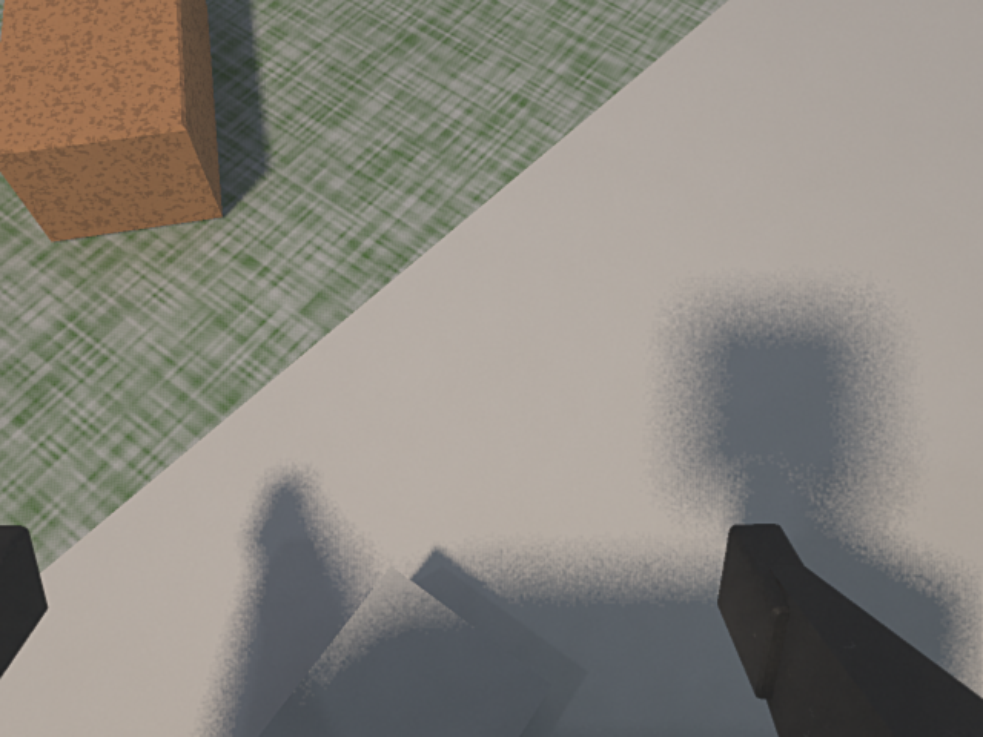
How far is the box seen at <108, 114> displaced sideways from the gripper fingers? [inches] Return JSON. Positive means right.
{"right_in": -2.7}

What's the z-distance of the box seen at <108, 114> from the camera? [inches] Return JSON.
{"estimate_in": 7.3}

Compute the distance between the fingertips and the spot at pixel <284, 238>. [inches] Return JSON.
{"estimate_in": 4.8}

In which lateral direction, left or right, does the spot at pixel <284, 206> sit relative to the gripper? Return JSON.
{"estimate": "left"}

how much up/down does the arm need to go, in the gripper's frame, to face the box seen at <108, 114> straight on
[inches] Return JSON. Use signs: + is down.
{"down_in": -1.8}

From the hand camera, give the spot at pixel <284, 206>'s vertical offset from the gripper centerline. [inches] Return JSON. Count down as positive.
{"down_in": -0.8}

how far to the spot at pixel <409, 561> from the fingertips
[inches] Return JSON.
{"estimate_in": 2.4}

